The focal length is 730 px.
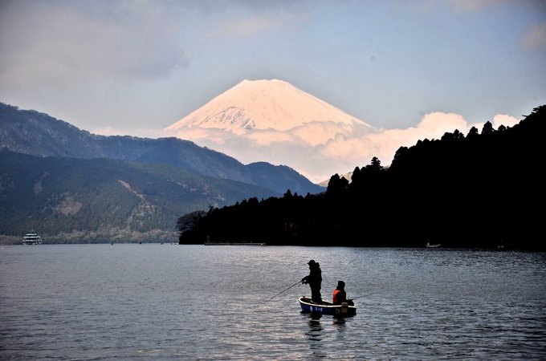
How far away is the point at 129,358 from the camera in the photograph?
46188 millimetres

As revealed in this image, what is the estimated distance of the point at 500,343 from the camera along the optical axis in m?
50.1

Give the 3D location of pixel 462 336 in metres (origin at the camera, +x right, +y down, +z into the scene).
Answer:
(13.83, 11.38, 53.38)

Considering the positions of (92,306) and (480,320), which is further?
(92,306)

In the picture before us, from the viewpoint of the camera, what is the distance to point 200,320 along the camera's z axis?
6394 centimetres

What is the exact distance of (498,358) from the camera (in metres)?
44.9

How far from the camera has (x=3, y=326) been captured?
60312mm

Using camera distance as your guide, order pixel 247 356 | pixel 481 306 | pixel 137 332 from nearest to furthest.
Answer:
pixel 247 356 < pixel 137 332 < pixel 481 306

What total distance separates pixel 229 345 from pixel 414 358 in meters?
12.9

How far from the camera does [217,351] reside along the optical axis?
48.2 meters

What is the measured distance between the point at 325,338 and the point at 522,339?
1384 centimetres

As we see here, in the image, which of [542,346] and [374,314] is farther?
[374,314]

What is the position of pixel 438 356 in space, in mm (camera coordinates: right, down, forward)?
(10354, 11006, 45750)

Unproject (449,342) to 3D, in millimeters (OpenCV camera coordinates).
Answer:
(12268, 11262, 51000)

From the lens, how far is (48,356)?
47.2 metres

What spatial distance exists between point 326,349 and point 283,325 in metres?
11.5

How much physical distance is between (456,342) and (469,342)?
0.89m

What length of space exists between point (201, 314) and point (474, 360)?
30.8 m

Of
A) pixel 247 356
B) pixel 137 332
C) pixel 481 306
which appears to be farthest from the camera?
pixel 481 306

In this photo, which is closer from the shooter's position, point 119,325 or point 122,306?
point 119,325

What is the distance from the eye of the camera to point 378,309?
71000 millimetres

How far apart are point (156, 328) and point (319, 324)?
13273 millimetres

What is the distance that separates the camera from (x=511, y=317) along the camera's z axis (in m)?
63.6
